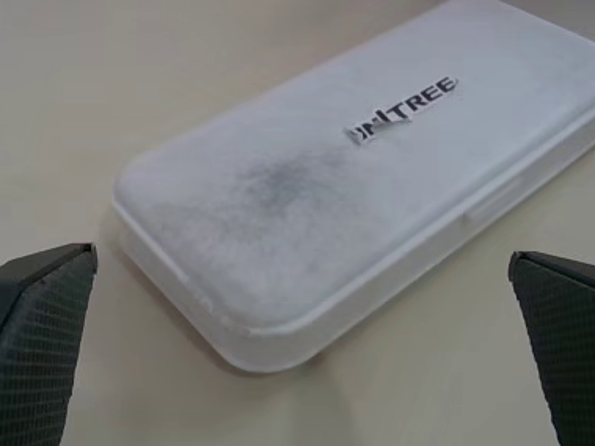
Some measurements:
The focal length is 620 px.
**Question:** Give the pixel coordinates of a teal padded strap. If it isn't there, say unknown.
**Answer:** unknown

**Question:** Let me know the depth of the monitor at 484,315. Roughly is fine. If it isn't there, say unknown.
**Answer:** unknown

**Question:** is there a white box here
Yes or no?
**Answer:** yes

